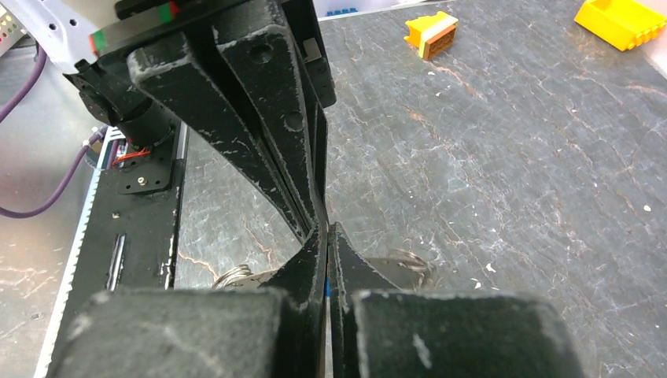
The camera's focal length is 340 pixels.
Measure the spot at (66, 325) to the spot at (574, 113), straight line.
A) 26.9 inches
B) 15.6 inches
A
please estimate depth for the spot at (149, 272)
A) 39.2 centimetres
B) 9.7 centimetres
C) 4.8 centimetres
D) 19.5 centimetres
A
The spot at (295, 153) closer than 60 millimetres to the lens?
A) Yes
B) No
B
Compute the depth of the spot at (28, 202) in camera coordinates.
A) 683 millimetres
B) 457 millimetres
B
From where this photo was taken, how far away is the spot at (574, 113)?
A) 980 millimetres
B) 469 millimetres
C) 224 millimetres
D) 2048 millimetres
B
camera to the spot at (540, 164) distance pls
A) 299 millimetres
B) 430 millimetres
B
